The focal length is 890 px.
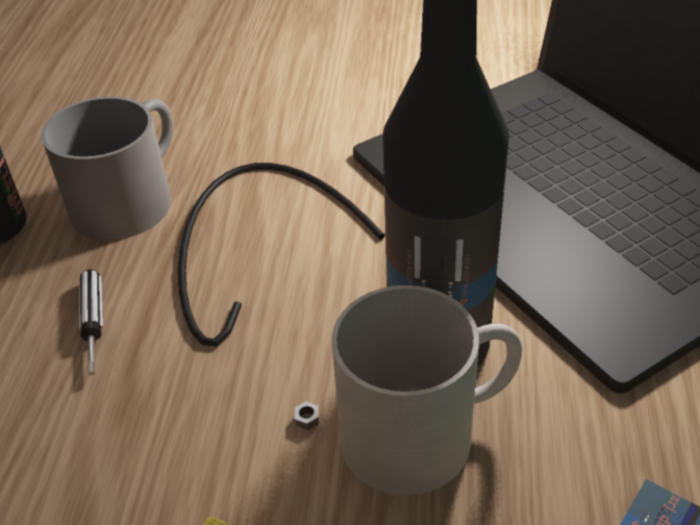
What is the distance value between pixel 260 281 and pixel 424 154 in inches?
9.83

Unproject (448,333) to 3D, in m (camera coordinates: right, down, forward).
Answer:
(0.063, 0.046, 0.570)

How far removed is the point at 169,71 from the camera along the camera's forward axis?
953 mm

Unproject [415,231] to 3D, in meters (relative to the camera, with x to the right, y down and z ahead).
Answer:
(0.040, -0.019, 0.546)

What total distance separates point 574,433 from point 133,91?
1.898ft

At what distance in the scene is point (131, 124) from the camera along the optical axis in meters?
0.778

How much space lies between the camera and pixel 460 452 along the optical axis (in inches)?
22.19

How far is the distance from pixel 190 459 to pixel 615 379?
0.964ft

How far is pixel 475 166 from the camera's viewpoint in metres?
0.508

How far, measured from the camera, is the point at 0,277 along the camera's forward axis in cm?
73.3

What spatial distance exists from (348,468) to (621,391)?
7.75 inches

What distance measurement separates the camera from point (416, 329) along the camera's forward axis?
1.915 feet

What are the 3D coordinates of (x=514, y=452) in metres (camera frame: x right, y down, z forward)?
(0.109, 0.126, 0.587)

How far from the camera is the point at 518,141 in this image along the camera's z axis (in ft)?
2.676

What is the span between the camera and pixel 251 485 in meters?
0.579

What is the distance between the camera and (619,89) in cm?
82.1

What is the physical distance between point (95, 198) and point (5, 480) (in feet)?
0.781
